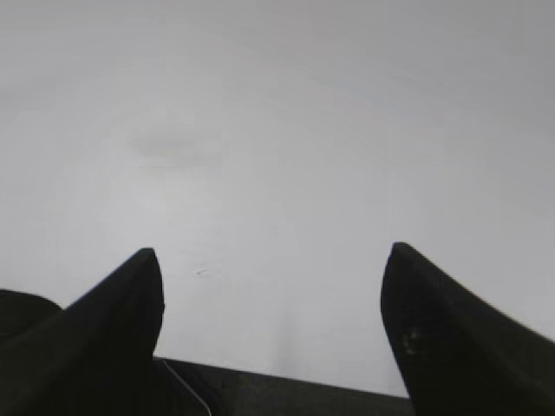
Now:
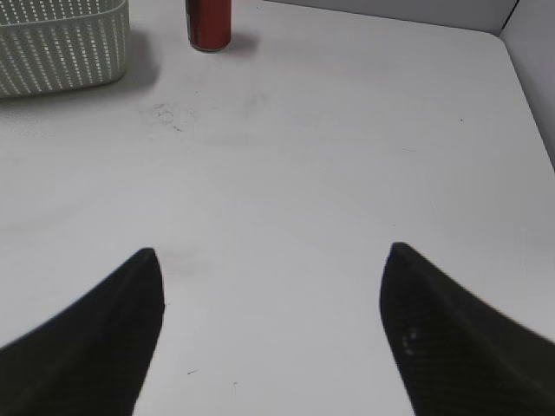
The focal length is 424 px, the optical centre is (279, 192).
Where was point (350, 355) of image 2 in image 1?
[372, 263]
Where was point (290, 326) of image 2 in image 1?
[307, 230]
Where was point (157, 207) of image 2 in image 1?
[151, 86]
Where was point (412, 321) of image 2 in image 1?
on the gripper
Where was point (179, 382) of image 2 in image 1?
[188, 288]
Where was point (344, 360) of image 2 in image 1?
[365, 268]
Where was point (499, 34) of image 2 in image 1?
out of view
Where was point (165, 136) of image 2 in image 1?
out of view
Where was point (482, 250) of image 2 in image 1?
[538, 142]
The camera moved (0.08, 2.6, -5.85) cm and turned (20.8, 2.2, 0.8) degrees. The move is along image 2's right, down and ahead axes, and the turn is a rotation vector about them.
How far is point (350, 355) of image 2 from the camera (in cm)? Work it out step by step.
In image 1: (372, 263)
Lens distortion: small
Corrected for the turn = (372, 263) rotated by (-20.8, -2.2, -0.8) degrees = (369, 437)
Disparity in y = 437 - 355 = 82 px
Pixels from centre = 437 - 192 = 245 px
Depth = (focal length · move down - pixels from centre · move ahead) / disparity = (424 · 2.6 - 245 · (-5.85)) / 82 = (1102.4 - (-1433.25)) / 82 = 2535.65 / 82 = 30.9 cm
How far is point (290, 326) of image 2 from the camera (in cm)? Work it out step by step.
In image 1: (307, 230)
Lens distortion: small
Corrected for the turn = (307, 230) rotated by (-20.8, -2.2, -0.8) degrees = (294, 397)
Disparity in y = 397 - 326 = 71 px
Pixels from centre = 397 - 192 = 205 px
Depth = (focal length · move down - pixels from centre · move ahead) / disparity = (424 · 2.6 - 205 · (-5.85)) / 71 = (1102.4 - (-1199.25)) / 71 = 2301.65 / 71 = 32.4 cm
